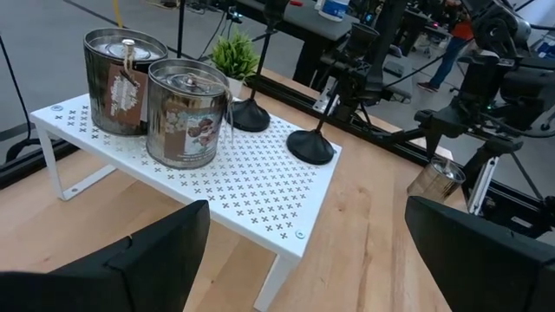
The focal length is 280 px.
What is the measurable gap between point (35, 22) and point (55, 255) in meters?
3.207

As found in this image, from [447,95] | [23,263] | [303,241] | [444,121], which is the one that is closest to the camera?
[303,241]

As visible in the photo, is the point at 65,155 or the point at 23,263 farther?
the point at 65,155

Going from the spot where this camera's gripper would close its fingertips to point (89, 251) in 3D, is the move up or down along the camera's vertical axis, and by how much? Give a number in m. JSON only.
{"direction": "down", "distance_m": 0.094}

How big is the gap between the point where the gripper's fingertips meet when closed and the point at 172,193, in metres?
0.204

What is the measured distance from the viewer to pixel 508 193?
2.418 feet

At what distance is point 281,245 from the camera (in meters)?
0.260

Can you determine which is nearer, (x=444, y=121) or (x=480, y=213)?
(x=444, y=121)

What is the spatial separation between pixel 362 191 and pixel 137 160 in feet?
1.457

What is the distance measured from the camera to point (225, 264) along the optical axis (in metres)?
0.376

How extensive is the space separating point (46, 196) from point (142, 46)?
0.827 feet

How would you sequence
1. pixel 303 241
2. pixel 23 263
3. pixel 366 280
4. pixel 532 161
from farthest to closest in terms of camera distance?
pixel 532 161
pixel 366 280
pixel 23 263
pixel 303 241

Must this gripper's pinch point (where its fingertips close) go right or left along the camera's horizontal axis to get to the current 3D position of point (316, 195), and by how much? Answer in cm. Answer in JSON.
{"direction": "right", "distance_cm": 3.3}

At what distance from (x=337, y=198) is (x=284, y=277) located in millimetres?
291

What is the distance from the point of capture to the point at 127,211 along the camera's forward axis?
393mm

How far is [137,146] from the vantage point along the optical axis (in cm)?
30.3

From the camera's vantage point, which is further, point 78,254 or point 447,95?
point 447,95

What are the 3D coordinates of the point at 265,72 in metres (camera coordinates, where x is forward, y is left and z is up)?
(0.926, 0.046, 0.286)

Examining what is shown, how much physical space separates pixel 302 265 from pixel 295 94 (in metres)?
0.534

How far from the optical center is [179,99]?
0.811 feet

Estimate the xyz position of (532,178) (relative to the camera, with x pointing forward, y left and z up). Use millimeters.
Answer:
(2993, -2731, -217)

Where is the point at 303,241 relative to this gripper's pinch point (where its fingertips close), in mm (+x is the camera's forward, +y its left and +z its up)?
(162, -13, -61)

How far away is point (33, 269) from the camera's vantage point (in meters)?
0.307

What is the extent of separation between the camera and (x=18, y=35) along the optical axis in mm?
2245

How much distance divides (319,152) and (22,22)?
10.727 ft

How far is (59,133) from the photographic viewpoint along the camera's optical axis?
0.965 ft

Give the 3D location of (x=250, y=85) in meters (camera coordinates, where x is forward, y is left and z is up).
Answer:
(0.816, 0.086, 0.214)
